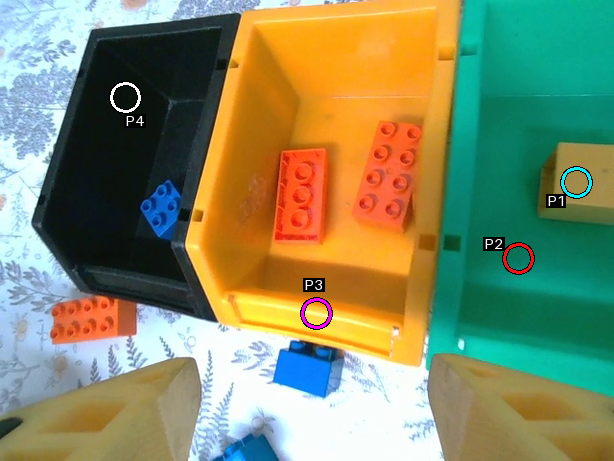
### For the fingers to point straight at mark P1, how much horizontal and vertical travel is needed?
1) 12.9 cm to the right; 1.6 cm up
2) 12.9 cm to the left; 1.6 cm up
1)

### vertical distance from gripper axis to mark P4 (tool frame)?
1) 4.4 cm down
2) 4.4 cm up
2)

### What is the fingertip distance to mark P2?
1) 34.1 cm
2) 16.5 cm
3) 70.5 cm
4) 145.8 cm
2)

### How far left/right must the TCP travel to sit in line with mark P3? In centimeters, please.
0.3 cm to the right

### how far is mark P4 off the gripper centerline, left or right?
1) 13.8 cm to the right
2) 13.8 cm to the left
2)

